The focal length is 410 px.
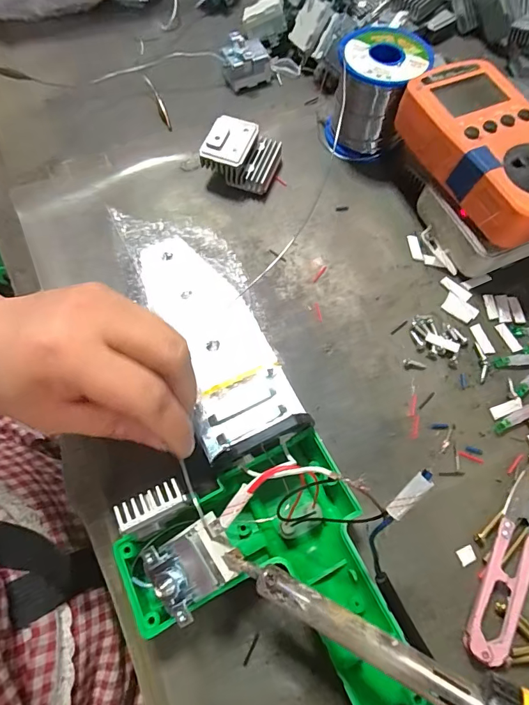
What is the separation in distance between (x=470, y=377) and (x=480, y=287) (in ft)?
0.221

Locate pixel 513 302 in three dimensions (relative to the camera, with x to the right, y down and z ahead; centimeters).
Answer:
(16.9, -3.4, 27.9)

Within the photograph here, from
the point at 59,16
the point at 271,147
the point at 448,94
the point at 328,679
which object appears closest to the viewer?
the point at 328,679

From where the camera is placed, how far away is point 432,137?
0.859 ft

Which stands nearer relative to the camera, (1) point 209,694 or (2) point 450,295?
(1) point 209,694

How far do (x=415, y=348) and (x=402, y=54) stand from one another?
208 mm

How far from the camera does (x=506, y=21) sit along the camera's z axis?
365mm

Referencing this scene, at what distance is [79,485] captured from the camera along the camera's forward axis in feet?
0.841

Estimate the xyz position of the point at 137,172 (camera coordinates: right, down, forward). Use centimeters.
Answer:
(-9.7, -13.7, 31.1)

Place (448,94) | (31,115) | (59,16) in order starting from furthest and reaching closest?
(59,16)
(31,115)
(448,94)

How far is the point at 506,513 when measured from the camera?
0.745ft

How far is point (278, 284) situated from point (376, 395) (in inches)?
3.96

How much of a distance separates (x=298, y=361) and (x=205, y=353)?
64 millimetres

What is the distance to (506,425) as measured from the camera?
247 millimetres

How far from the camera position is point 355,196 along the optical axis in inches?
12.52

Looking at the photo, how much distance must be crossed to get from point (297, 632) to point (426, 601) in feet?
0.226

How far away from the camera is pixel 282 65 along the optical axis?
36.7cm

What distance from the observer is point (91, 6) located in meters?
0.391

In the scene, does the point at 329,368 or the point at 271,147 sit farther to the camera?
the point at 271,147

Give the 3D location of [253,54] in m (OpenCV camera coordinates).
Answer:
(-0.009, -0.253, 0.347)

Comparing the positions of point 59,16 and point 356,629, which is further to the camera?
point 59,16

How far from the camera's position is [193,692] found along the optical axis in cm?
20.0

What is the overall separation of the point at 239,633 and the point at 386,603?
7.7 centimetres
